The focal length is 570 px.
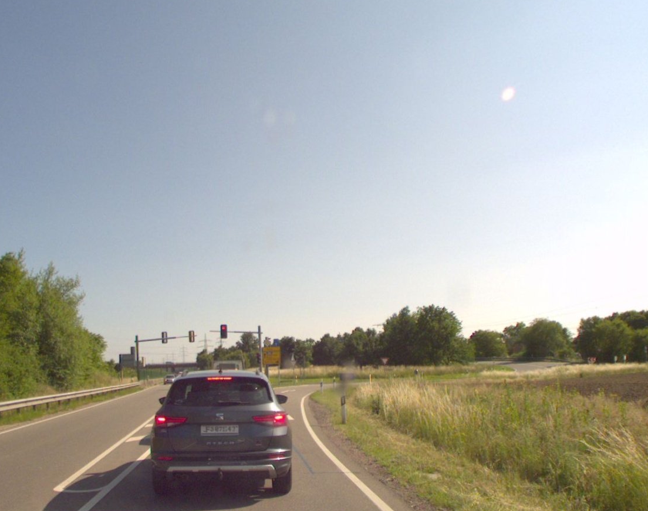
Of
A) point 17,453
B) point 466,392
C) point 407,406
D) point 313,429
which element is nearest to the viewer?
point 17,453

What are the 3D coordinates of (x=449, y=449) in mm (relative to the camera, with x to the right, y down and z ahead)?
(2496, 3908, 11589)

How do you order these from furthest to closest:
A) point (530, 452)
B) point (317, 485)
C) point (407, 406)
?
point (407, 406)
point (530, 452)
point (317, 485)

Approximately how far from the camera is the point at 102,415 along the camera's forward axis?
67.0 ft

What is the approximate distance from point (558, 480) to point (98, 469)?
22.4ft

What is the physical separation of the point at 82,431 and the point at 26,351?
19934 mm

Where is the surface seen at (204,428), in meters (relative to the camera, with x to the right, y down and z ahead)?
(-1.42, 2.00, 6.37)

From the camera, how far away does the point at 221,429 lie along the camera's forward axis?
21.3 feet

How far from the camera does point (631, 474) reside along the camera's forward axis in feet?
22.3

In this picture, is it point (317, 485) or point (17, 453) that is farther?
point (17, 453)

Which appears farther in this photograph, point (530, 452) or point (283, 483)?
point (530, 452)

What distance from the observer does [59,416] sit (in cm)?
1997

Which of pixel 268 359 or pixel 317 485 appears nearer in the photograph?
pixel 317 485

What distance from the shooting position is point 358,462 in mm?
9650

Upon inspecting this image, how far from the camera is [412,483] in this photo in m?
7.67

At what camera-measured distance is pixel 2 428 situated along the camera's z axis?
15.3m

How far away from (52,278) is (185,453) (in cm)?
3424

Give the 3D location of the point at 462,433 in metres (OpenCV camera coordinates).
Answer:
(2.76, 3.62, 11.75)

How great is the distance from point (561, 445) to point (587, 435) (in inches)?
37.4

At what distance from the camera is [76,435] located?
13.5 metres

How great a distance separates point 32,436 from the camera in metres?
13.2

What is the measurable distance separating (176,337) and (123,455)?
57.9 metres

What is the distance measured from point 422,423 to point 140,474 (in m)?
8.58
